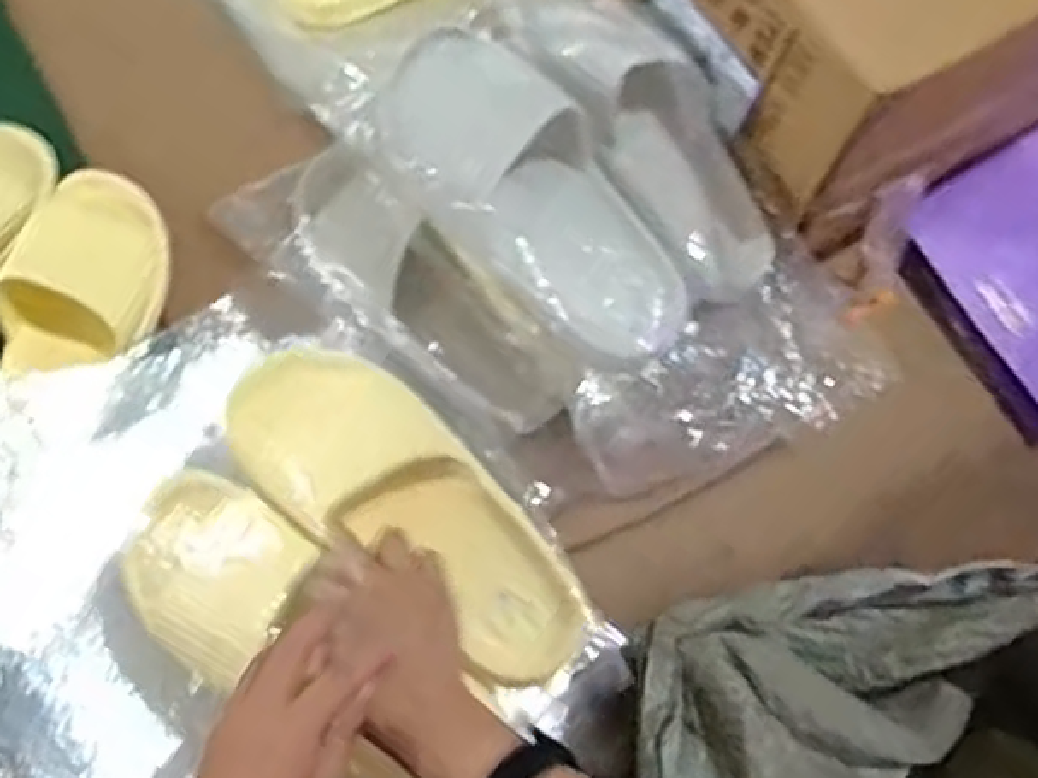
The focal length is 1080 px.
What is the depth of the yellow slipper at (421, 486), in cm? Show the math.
Opposite edges: (246, 371), (582, 649)
Actual size across the view ≈ 25.6 cm
Size in pixels = √((582 - 246)² + (649 - 371)²) = 436 px
Depth = focal length × actual size / size in pixels = 1080 × 25.6 / 436 = 63.4 cm
